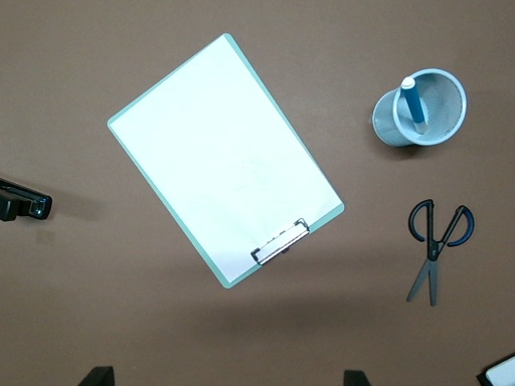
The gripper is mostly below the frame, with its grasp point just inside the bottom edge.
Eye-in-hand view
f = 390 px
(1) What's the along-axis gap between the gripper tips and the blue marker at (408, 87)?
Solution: 30.9 cm
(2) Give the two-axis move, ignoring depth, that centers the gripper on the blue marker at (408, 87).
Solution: right 18.9 cm, up 20.0 cm
